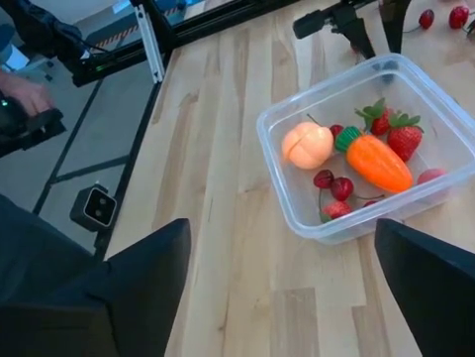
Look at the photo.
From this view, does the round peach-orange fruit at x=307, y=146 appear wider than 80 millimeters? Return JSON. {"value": false}
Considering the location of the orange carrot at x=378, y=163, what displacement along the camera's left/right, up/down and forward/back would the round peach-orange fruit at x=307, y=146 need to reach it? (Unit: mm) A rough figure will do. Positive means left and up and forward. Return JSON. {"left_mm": -62, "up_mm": -19, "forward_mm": -36}
